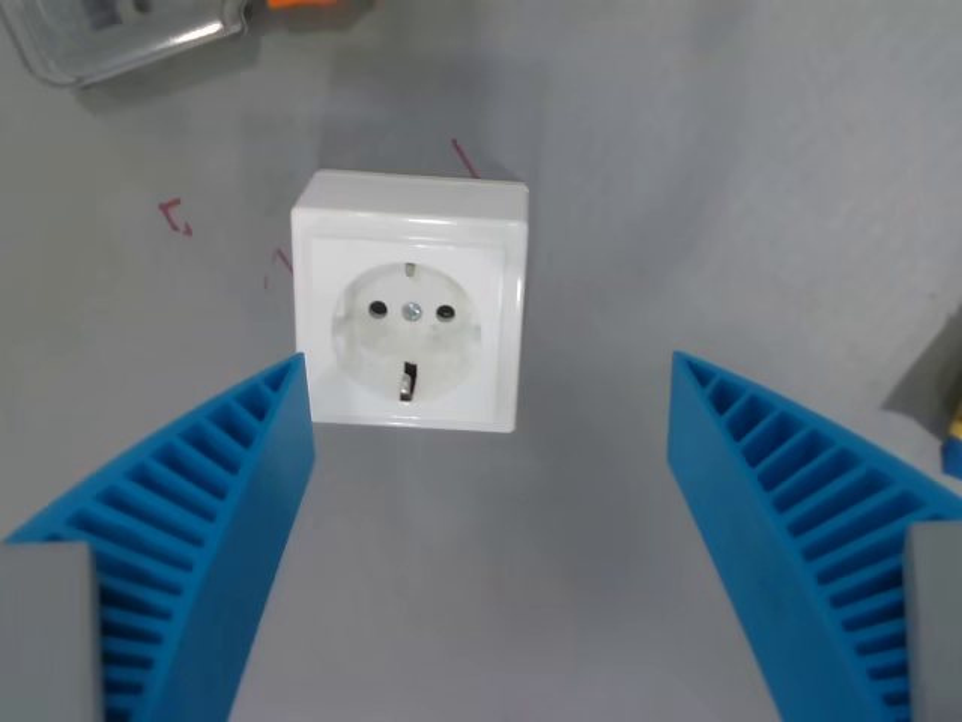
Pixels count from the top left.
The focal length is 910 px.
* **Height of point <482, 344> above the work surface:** 4.9cm.
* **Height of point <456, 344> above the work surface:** 3.8cm.
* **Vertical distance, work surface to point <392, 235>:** 4.8cm.
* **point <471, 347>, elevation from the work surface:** 4.5cm.
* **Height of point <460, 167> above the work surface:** 0.0cm.
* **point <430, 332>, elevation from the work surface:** 3.3cm.
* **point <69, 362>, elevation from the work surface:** 0.0cm.
